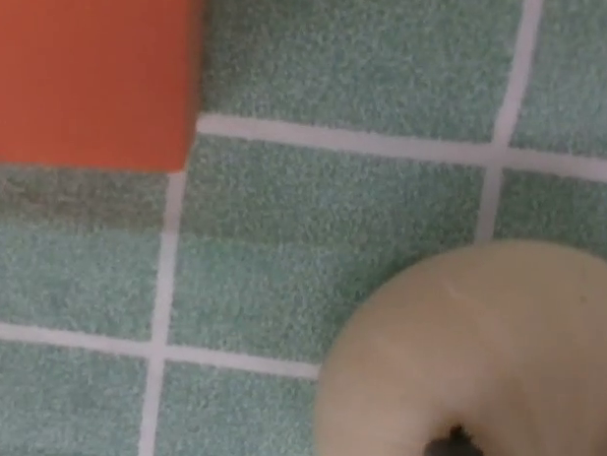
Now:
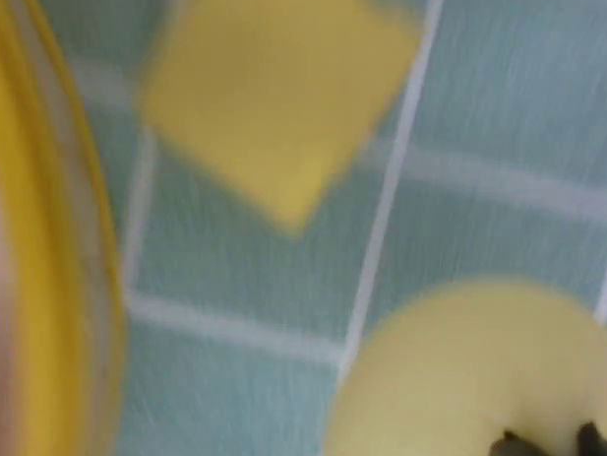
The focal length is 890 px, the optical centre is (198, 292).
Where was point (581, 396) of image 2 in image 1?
moved
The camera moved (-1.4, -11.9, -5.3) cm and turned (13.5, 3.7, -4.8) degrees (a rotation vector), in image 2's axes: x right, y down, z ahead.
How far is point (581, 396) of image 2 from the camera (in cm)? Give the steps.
Same point in image 1: it moved, so can't triangulate
Depth ≈ 11.5 cm
